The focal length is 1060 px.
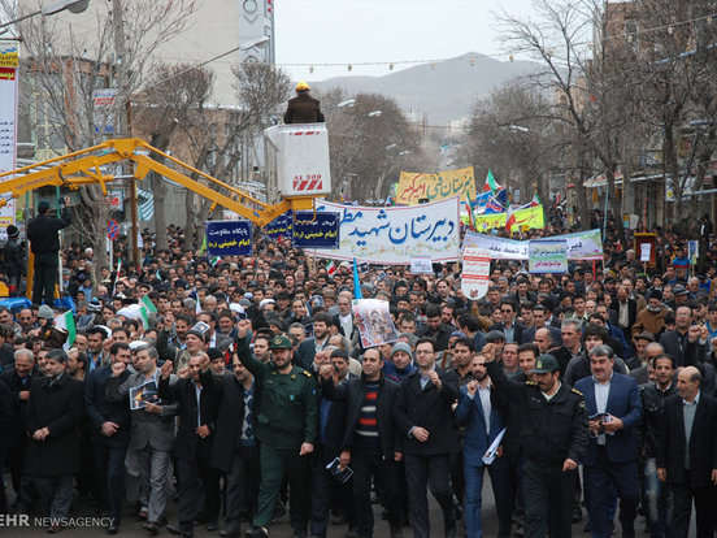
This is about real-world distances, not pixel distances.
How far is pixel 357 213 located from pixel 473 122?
62646mm

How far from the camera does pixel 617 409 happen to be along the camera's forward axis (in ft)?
27.7

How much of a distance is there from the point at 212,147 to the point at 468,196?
32.4ft

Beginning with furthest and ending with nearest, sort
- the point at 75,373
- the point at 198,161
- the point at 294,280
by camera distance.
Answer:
the point at 198,161
the point at 294,280
the point at 75,373

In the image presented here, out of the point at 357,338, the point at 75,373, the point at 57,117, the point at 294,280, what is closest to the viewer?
the point at 75,373

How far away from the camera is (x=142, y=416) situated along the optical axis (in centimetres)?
967

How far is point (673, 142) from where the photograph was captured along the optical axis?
28226mm

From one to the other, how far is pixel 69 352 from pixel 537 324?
563cm

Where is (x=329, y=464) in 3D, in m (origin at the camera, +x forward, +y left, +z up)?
(9.19, 0.25, -1.70)

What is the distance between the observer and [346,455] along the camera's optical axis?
9.03 metres

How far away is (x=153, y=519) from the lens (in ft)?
30.9

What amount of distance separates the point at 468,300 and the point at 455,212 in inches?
85.2

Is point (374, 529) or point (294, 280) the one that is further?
point (294, 280)

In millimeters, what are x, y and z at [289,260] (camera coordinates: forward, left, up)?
(27368, 1800, 219)

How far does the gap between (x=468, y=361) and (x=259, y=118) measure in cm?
3129

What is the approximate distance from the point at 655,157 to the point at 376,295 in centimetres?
2885

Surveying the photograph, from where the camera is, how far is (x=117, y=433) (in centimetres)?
964

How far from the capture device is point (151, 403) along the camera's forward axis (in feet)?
31.2

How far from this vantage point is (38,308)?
14257 millimetres

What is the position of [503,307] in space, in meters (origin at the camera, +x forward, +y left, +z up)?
(12.95, -1.78, -0.47)

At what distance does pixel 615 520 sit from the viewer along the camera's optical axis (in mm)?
9760

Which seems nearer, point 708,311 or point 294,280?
point 708,311
